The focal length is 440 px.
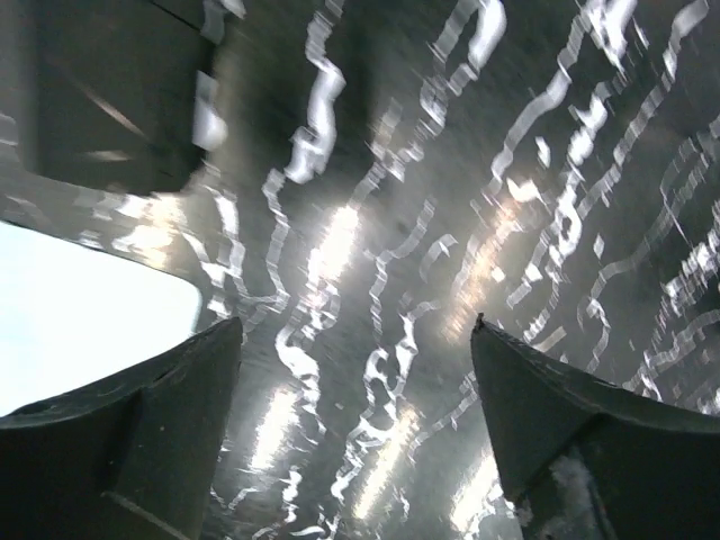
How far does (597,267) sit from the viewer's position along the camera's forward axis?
0.250m

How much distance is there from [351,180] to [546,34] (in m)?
0.106

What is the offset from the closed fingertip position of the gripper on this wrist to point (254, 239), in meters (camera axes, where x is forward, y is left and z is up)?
(0.062, 0.050, 0.036)

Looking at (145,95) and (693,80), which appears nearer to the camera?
(145,95)

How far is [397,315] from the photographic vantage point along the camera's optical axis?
24.5 cm

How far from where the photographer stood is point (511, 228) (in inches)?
9.06

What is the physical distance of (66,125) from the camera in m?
0.148

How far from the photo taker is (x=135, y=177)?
6.33 inches

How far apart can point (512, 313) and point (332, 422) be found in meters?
0.129

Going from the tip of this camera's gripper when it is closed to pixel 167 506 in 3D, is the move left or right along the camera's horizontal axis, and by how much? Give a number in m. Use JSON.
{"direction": "left", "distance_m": 0.041}

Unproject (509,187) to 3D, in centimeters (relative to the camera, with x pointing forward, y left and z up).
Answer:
(21.9, -7.4, 4.3)

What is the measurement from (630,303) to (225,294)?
238 millimetres

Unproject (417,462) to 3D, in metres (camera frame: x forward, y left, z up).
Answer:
(0.305, -0.039, -0.132)

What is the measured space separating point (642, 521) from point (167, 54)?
0.582 ft

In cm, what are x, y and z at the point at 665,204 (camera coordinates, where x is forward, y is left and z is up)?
(23.8, -16.6, 3.8)

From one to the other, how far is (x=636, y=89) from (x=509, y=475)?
191 mm

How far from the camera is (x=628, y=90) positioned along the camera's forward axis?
206mm

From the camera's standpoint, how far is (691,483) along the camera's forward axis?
54 millimetres

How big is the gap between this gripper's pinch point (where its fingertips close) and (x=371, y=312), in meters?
0.092

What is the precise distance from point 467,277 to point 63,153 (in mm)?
190

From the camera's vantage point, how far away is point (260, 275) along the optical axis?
221 mm

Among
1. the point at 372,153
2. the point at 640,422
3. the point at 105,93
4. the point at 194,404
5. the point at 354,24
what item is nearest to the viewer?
the point at 640,422

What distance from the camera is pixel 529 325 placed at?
0.862ft

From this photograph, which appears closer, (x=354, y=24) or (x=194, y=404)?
(x=194, y=404)

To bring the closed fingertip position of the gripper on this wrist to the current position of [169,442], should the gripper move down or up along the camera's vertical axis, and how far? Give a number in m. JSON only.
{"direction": "down", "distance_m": 0.018}

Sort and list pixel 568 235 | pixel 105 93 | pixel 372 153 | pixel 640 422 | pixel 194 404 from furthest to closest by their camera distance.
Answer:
1. pixel 568 235
2. pixel 372 153
3. pixel 105 93
4. pixel 194 404
5. pixel 640 422

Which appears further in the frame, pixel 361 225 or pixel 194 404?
pixel 361 225
